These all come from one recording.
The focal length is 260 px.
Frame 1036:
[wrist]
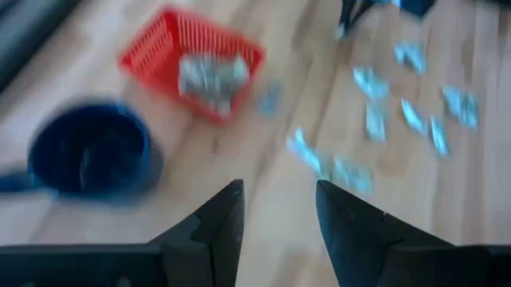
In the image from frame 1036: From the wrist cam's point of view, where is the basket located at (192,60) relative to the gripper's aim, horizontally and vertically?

9.9 cm to the left / 4.6 cm up

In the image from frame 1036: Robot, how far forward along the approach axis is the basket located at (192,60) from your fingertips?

26.6 cm

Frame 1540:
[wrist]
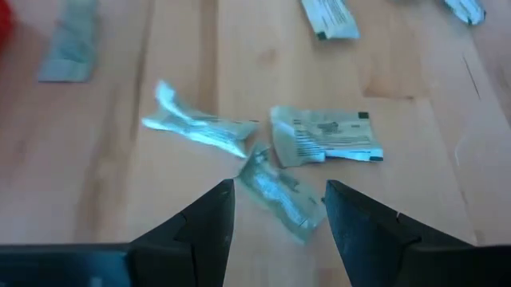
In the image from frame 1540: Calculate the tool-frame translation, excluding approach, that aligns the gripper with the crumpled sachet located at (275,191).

0.1 cm to the left / 0.7 cm down

